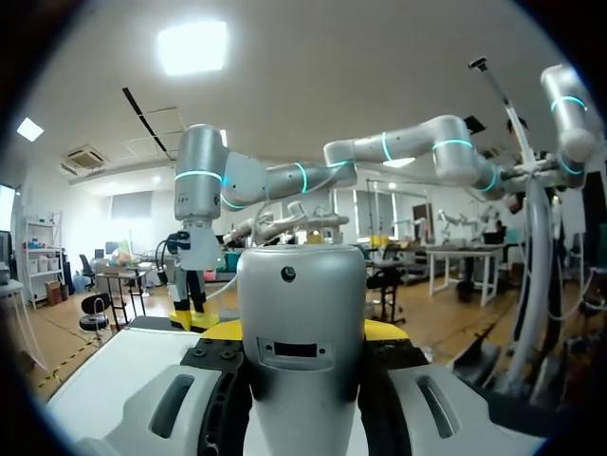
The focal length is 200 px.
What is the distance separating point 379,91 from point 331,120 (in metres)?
0.871

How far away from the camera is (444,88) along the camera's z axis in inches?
57.77

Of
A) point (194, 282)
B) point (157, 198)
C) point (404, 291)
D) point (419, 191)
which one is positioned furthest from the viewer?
point (419, 191)

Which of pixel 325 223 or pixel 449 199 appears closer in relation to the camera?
pixel 325 223

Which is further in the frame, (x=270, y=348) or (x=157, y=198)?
(x=157, y=198)

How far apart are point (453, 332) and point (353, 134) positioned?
306.9cm

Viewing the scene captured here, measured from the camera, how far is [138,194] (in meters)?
3.444

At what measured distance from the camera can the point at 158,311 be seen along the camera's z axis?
236.4 cm

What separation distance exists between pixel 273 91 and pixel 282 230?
1.637m

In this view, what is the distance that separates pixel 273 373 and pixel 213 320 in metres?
0.354

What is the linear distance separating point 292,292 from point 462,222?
417.6cm

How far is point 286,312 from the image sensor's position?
0.209 ft

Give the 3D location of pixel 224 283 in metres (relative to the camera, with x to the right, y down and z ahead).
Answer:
(-0.575, 0.333, 1.268)

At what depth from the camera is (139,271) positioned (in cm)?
146.6

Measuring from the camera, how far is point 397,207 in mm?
4803

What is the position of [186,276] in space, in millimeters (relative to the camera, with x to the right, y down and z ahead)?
(-230, 79, 324)

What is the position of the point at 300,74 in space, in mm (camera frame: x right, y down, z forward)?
(-82, -1640, 1575)

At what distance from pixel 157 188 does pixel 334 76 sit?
172.55 inches

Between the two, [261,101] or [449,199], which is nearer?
[261,101]

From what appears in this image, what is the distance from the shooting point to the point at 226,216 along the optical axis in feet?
14.513

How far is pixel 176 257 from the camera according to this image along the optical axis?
31.9 centimetres

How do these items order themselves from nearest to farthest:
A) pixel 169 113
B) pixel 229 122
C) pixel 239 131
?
pixel 169 113 < pixel 229 122 < pixel 239 131

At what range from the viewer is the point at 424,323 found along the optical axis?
72.47 inches
